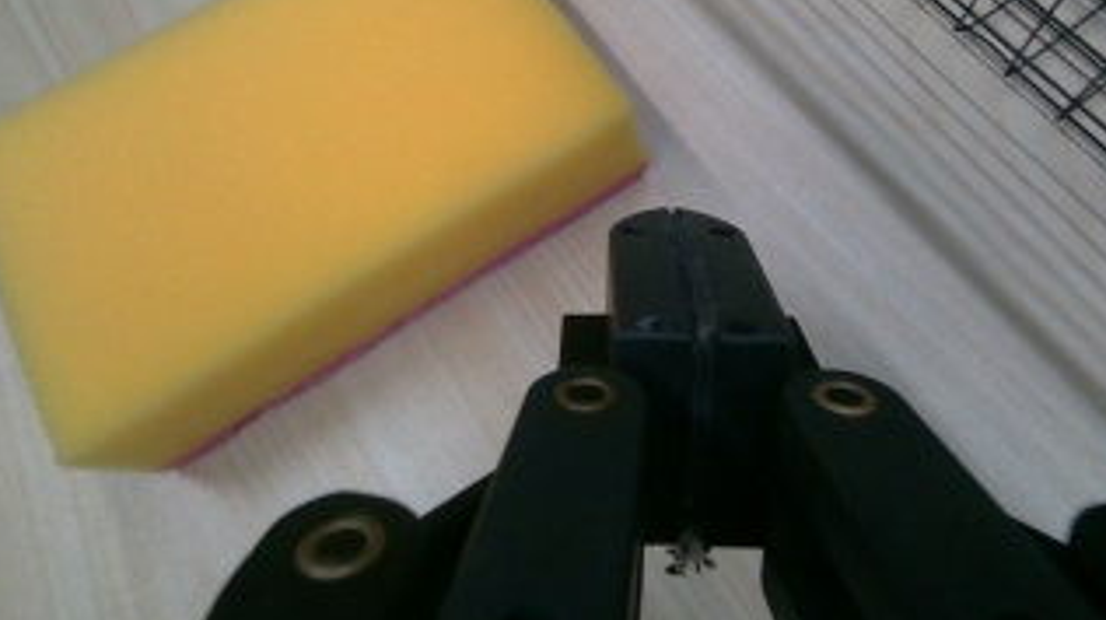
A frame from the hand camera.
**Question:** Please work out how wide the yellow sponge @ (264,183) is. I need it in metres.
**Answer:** The real width of the yellow sponge @ (264,183) is roughly 0.07 metres.

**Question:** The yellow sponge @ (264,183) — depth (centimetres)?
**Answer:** The distance between the lens and the yellow sponge @ (264,183) is 13 centimetres.

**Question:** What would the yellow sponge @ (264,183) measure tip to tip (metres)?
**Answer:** Based on the photo, the length of the yellow sponge @ (264,183) is estimated at 0.11 metres.

